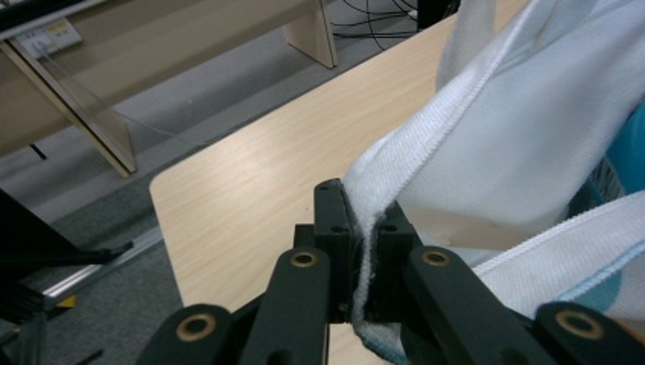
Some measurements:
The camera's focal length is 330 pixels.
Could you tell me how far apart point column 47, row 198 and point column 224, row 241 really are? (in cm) 180.9 cm
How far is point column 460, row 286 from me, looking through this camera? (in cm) 6.2 cm
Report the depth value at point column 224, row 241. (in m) 0.365 m
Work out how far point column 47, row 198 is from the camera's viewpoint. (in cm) 164.8 cm
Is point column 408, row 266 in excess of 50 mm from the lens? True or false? true
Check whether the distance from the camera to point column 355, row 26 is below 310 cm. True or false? true
